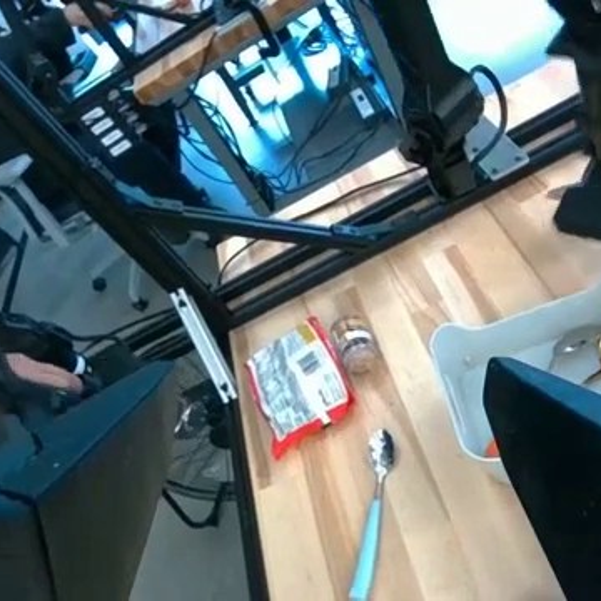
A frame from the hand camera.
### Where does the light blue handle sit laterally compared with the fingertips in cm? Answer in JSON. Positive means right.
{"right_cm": 6.2}

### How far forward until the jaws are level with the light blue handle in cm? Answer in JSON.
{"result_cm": 28.4}

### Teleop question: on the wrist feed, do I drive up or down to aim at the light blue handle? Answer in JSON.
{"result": "down"}

